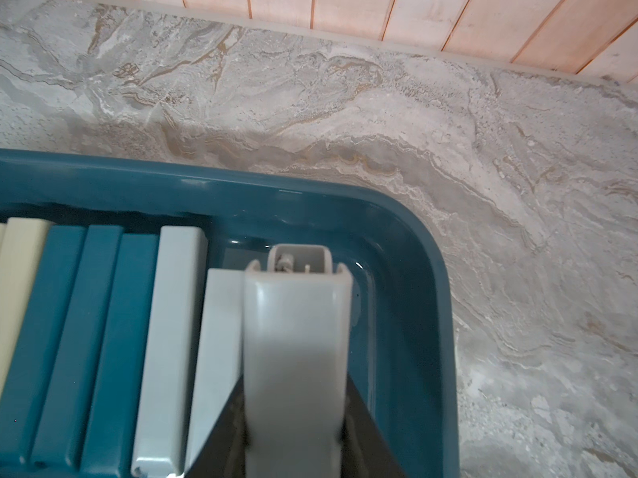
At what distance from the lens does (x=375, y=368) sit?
0.20 meters

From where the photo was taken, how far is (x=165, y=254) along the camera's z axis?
0.16 meters

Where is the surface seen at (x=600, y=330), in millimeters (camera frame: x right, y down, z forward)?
(206, 63, 220)

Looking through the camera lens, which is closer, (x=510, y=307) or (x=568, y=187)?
(x=510, y=307)

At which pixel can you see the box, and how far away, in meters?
[422, 232], 0.151 meters

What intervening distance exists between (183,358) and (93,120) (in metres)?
0.22

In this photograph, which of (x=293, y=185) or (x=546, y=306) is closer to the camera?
(x=293, y=185)

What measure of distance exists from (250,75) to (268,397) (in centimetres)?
26.5

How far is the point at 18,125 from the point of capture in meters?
0.22

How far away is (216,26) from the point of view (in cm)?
26.2

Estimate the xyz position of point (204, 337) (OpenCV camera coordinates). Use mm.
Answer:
(-71, 57, 160)

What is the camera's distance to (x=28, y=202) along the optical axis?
0.18 m

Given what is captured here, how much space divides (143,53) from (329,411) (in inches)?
13.00

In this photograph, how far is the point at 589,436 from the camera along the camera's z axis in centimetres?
20.3

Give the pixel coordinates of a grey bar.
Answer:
[297,315]

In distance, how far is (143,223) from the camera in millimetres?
192

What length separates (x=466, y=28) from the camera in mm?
269

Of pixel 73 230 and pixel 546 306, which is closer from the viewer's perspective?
pixel 73 230

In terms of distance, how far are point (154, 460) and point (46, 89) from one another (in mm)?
318
